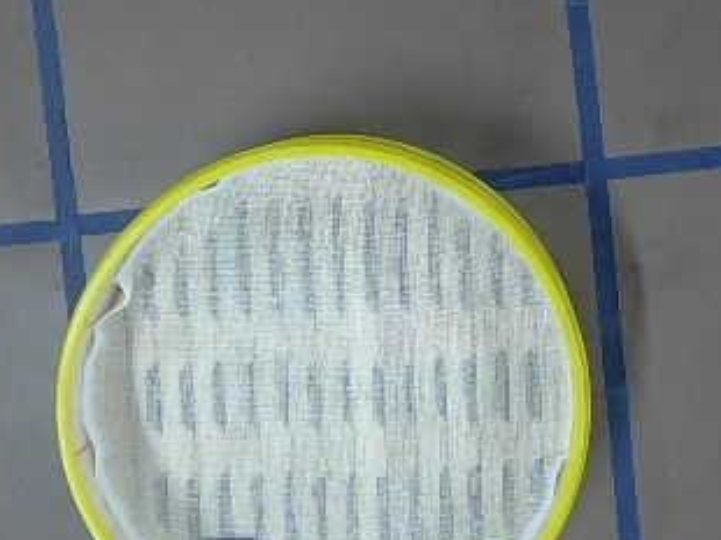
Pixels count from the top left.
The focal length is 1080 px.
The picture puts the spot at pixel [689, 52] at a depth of 47 cm.
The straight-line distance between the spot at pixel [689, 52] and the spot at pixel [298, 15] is 18 cm.
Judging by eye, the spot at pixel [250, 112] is 50 cm from the camera.
